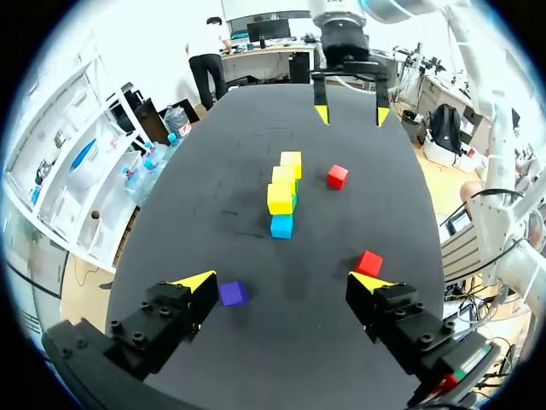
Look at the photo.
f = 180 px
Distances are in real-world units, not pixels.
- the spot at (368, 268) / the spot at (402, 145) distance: 36.6 cm.
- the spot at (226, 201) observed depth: 34.0 cm.
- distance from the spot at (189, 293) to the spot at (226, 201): 28.0 cm.
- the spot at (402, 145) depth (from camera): 38.5 cm.
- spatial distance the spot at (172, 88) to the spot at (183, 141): 231.5 cm.
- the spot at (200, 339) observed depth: 20.8 cm.
